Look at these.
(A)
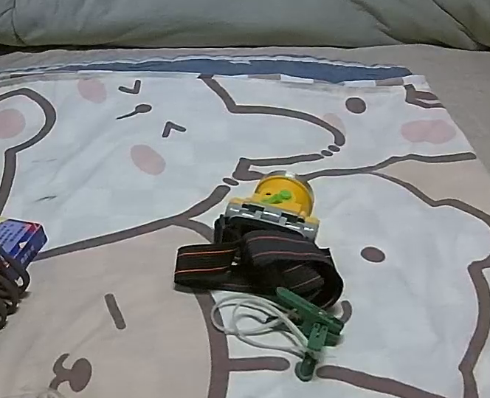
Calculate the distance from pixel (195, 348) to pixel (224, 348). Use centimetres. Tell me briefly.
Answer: Just about 2.0 centimeters.
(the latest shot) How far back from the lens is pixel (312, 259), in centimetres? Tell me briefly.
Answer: It's roughly 37.5 centimeters from the lens.
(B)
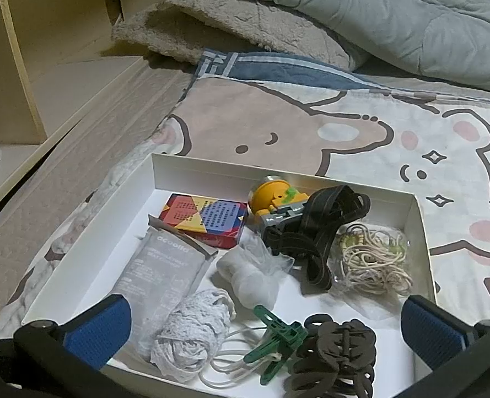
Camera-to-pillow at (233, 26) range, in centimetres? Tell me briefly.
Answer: Close to 75.4 centimeters.
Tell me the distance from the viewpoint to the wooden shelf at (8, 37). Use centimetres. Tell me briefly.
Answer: Maybe 47.8 centimeters.
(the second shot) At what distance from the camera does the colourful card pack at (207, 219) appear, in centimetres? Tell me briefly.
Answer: 43.4 centimeters or so.
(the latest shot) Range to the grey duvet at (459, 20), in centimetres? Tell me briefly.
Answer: 79.3 centimeters from the camera.
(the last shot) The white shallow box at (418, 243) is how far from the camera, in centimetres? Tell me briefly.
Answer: It's 39.2 centimeters away.
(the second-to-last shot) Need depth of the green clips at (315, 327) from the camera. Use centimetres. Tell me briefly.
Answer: Depth: 36.0 centimeters.
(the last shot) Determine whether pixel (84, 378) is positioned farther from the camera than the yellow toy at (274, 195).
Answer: no
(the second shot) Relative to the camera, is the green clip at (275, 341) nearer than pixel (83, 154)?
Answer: yes
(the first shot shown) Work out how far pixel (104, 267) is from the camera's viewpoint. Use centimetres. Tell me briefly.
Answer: Approximately 41.0 centimeters.
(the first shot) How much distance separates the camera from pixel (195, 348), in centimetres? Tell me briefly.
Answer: Roughly 35.5 centimeters from the viewpoint.
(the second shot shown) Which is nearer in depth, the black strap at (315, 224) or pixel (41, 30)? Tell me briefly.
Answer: The black strap at (315, 224) is nearer the lens.
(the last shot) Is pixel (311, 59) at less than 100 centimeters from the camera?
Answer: yes
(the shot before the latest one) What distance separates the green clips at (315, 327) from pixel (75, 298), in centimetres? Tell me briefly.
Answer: Somewhere around 17.2 centimeters.
